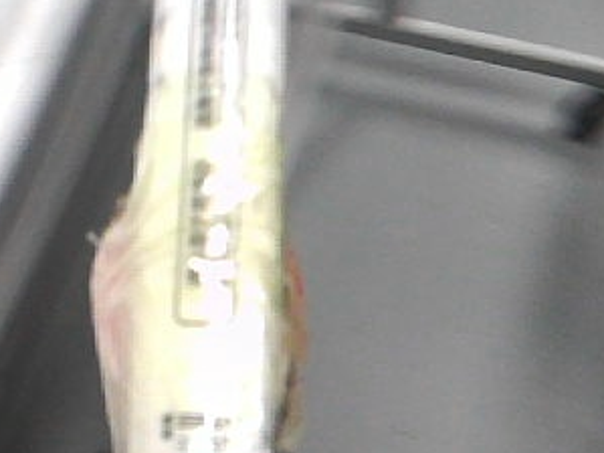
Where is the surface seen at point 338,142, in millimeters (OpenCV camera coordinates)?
(43, -101, 1209)

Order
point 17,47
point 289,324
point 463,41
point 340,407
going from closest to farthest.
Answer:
point 289,324 < point 17,47 < point 340,407 < point 463,41

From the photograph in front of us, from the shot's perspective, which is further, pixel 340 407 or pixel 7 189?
pixel 340 407

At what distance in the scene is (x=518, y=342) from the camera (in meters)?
1.091

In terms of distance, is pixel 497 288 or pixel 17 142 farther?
pixel 497 288

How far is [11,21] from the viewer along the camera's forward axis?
274 mm

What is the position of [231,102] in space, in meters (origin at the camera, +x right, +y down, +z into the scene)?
(-0.007, -0.012, 0.096)

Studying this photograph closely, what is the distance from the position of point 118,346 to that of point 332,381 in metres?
0.995

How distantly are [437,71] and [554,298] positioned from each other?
0.317 meters

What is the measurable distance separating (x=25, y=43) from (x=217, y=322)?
20.8 cm

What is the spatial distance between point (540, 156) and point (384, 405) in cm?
35.1

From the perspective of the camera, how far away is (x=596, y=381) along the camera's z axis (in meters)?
1.069

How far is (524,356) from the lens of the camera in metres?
1.084

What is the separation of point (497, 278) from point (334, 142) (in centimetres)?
25.0

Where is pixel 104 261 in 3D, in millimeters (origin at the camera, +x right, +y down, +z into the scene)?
(-20, 4, 98)

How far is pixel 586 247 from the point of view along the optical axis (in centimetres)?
113.8

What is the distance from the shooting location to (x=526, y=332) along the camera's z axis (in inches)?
43.14

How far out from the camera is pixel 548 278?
3.688 ft

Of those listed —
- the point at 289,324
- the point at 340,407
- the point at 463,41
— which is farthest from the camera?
the point at 463,41

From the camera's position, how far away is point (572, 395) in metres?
1.063

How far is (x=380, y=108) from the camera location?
4.028 feet

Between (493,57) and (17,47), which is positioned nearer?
(17,47)
